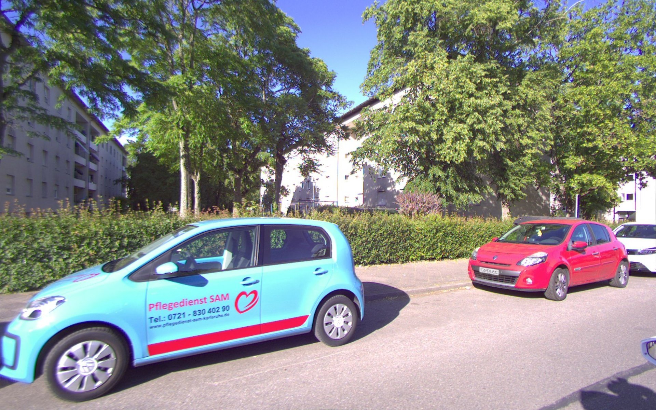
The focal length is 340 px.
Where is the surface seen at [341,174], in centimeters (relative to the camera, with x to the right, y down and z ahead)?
(145, -418, 4431)

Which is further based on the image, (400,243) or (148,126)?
(148,126)

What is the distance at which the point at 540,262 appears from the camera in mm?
6199

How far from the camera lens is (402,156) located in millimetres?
20525

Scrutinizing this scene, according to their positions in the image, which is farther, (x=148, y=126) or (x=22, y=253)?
(x=148, y=126)

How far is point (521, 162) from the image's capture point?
1992 centimetres

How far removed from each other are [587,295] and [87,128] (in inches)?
2127

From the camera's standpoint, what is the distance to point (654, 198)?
47.0 meters

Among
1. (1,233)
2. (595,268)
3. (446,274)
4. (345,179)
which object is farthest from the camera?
(345,179)

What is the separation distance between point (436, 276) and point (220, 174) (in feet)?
52.2

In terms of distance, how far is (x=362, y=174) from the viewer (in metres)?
38.0

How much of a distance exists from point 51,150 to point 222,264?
124 ft

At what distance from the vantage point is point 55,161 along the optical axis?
111 feet

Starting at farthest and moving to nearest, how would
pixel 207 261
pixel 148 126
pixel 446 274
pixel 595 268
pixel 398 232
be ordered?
pixel 148 126
pixel 398 232
pixel 446 274
pixel 595 268
pixel 207 261

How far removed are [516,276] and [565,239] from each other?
152 centimetres

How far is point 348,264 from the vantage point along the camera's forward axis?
417 cm

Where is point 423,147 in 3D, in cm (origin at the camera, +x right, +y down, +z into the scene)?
(470, -293, 1708)

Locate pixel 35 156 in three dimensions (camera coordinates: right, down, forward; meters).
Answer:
(-25.15, -4.19, 28.70)

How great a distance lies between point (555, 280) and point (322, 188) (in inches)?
1686

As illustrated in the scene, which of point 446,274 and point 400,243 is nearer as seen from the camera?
point 446,274

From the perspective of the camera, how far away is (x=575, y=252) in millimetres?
6743

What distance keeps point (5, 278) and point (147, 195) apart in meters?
35.4

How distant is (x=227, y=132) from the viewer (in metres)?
17.8
